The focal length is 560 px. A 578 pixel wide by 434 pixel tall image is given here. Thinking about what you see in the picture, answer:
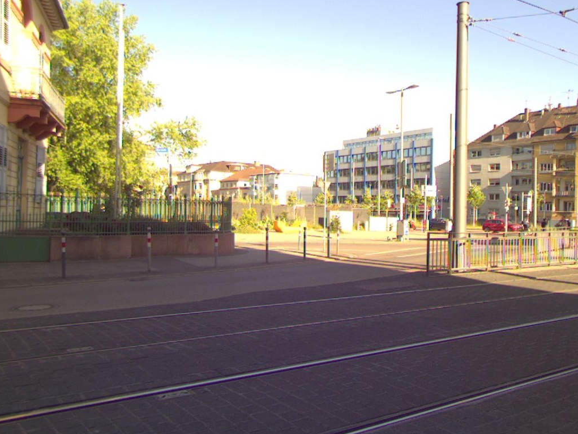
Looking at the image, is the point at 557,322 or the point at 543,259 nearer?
the point at 557,322

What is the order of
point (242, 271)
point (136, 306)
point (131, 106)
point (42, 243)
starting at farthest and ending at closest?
point (131, 106) > point (42, 243) > point (242, 271) > point (136, 306)

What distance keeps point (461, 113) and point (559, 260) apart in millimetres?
5522

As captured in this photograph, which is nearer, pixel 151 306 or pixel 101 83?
pixel 151 306

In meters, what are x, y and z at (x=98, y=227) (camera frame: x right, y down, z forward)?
(-5.38, 0.29, 15.85)

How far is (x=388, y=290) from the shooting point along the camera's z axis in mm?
9823

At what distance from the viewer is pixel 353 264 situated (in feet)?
49.2

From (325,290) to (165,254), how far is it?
25.9 feet

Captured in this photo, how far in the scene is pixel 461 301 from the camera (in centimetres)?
885

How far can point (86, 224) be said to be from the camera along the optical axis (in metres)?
16.0

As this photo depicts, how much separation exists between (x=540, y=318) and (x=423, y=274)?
15.2 ft

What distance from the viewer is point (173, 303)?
8.14 meters

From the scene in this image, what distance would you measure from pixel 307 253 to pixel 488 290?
29.1ft

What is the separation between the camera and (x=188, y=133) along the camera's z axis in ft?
205

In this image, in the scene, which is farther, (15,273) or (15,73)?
(15,73)

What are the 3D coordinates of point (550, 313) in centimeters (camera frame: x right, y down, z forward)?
(372, 131, 788)

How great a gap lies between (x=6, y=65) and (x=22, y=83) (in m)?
3.14

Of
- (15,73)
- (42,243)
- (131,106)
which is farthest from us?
(131,106)

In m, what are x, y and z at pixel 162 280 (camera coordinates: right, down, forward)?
(-2.57, 1.24, 11.44)

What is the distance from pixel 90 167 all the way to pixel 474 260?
48.3 metres

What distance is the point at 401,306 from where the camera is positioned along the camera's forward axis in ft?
27.1

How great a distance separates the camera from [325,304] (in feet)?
27.6

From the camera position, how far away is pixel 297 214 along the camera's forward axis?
2124 inches
